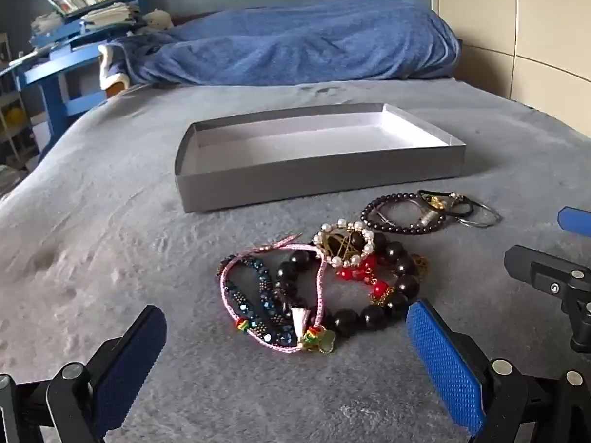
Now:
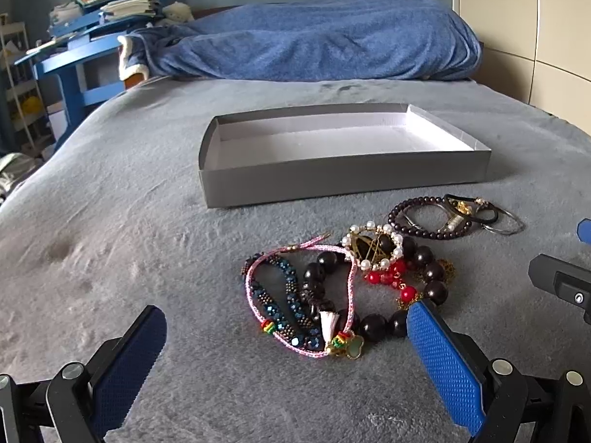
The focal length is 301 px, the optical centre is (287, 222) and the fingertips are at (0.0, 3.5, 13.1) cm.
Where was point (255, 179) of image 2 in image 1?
[232, 183]
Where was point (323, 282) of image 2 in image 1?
[296, 280]
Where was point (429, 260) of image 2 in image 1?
[400, 255]
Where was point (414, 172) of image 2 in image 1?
[389, 170]
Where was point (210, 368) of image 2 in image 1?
[187, 366]
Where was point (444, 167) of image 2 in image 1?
[420, 163]
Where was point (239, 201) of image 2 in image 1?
[215, 205]
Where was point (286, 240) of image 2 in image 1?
[260, 241]
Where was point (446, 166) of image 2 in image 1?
[422, 162]
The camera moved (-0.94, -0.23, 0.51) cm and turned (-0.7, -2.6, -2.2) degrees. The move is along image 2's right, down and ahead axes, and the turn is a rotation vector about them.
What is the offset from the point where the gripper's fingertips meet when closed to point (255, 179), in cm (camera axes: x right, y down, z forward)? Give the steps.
In image 1: (232, 183)
Lens distortion: too large to triangulate
Estimated depth: about 23.7 cm
Right of the camera = (x - centre x) * depth / focal length = (255 - 287) * 23.7 / 301 = -2.5 cm
Down from the camera = (y - centre y) * depth / focal length = (179 - 222) * 23.7 / 301 = -3.4 cm
Offset = (right, down, depth) - fingertips = (-2.5, -3.4, 23.7) - (0.0, 3.5, 13.1) = (-2.5, -6.9, 10.6) cm
Is that point where the fingertips would close? no
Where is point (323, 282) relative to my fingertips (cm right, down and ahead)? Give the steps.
In image 1: (296, 280)
Lens distortion: small
Corrected for the turn = (296, 280) rotated by (0.7, 2.6, 2.2) degrees = (307, 277)
Shift in x = 307 - 323 = -16 px
Pixels from centre = 307 - 287 = 20 px
Depth = (focal length * move right - pixels from centre * move ahead) / shift = (301 * (-0.94) - 20 * 0.51) / (-16) = (-282.94 - 10.2) / (-16) = -293.14 / (-16) = 18.3 cm
Right of the camera = (x - centre x) * depth / focal length = (323 - 287) * 18.3 / 301 = 2.2 cm
Down from the camera = (y - centre y) * depth / focal length = (282 - 222) * 18.3 / 301 = 3.6 cm
Offset = (right, down, depth) - fingertips = (2.2, 3.6, 18.3) - (0.0, 3.5, 13.1) = (2.2, 0.1, 5.2) cm
Is that point where the fingertips would close? no
